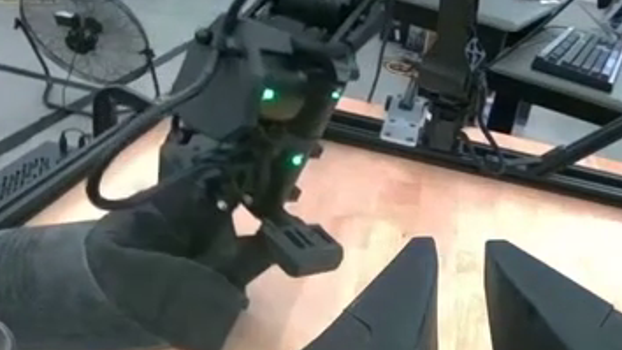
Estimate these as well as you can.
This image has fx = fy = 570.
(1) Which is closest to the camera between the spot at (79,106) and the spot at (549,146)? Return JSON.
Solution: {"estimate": "spot at (549,146)"}
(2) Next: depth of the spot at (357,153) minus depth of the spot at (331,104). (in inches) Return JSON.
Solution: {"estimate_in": 14.4}
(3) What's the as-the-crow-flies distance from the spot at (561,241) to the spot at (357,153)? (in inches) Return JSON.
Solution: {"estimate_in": 11.3}
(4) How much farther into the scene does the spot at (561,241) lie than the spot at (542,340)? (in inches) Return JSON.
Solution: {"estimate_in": 22.4}
